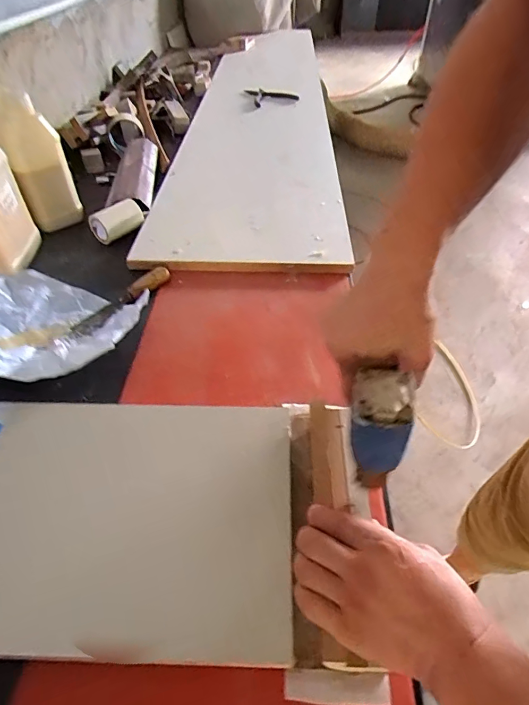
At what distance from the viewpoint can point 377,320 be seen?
33.4cm

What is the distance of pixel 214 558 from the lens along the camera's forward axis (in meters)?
0.392

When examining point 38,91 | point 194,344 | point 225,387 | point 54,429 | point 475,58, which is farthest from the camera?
point 38,91

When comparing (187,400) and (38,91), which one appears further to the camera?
(38,91)

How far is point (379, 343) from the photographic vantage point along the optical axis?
13.34 inches

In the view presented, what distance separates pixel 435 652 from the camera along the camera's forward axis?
0.898 feet

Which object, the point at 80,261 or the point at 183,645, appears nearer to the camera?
the point at 183,645

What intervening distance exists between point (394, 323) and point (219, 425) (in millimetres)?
229

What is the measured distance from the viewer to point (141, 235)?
2.481ft

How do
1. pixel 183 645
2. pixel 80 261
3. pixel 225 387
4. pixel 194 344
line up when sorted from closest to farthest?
pixel 183 645
pixel 225 387
pixel 194 344
pixel 80 261

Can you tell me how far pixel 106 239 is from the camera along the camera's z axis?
0.768 m

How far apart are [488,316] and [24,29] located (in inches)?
71.54

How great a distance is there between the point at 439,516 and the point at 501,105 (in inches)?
43.38

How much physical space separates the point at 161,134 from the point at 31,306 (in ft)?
2.560

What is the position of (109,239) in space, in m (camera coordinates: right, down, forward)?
(-0.282, -0.206, 0.773)

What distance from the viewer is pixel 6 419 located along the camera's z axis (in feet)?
1.578

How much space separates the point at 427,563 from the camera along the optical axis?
12.11 inches

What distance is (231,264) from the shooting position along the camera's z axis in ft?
2.313

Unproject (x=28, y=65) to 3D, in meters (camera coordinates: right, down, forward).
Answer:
(-0.537, -0.654, 0.969)

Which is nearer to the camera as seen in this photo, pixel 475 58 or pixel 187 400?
pixel 475 58

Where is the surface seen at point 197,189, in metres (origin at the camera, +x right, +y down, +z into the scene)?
(-0.153, -0.372, 0.972)

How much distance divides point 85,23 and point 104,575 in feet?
4.817

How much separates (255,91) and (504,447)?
142.0 cm
